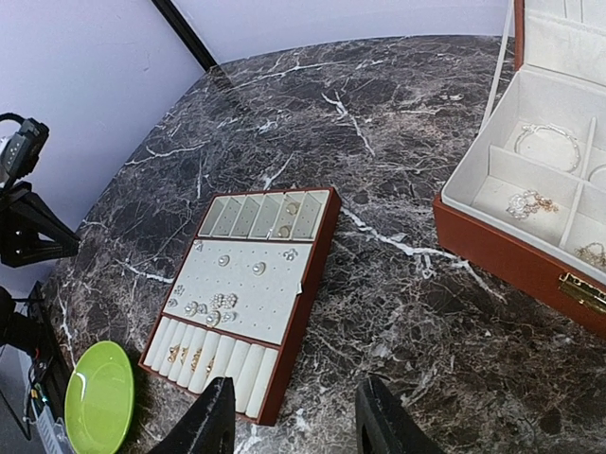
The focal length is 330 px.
How much further along its pointing direction must the tool tip go to reach the level of the cream-lined tray seen at column 232, row 321? Reply in plain English. Answer: Roughly 0.141m.
Which side of the fingers is the cream-lined tray seen at column 232, row 321 on, and how far over? Reply in plain English. Answer: Approximately 0.053m to the left.
